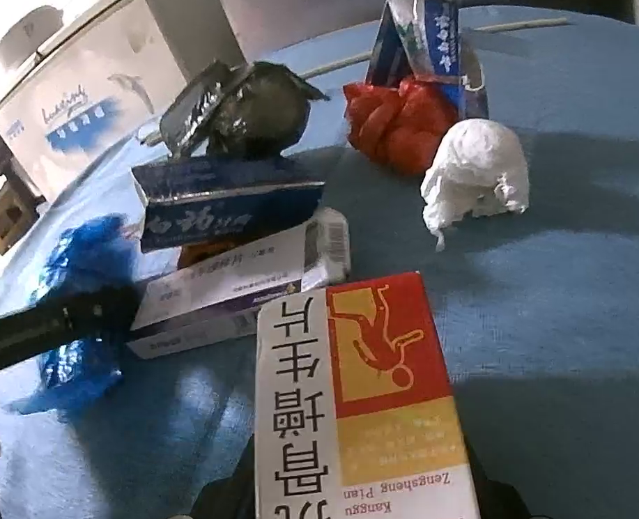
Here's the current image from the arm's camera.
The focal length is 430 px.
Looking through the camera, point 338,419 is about nine centimetres away.
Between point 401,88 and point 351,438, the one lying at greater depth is point 401,88.
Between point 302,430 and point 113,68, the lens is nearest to point 302,430.
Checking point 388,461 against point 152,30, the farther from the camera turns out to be point 152,30.
